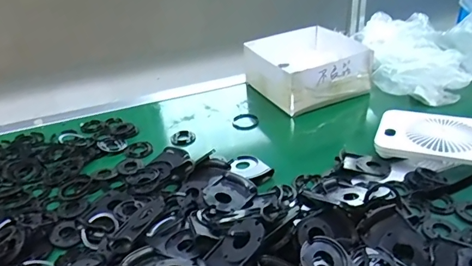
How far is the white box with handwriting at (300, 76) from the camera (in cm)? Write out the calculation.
Edge pixels: (247, 82), (373, 52)
Physical size ≈ 28.8 cm
Size in the image = √((373 − 247)² + (82 − 52)²) = 130 px
Focal length ≈ 420 px
Depth = focal length × physical size ÷ size in the image = 420 × 28.8 ÷ 130 = 93.0 cm
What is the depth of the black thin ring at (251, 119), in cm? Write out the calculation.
Edge pixels: (232, 123), (259, 121)
Physical size ≈ 5.3 cm
Size in the image = √((259 − 232)² + (123 − 121)²) = 27 px
Depth = focal length × physical size ÷ size in the image = 420 × 5.3 ÷ 27 = 82.4 cm
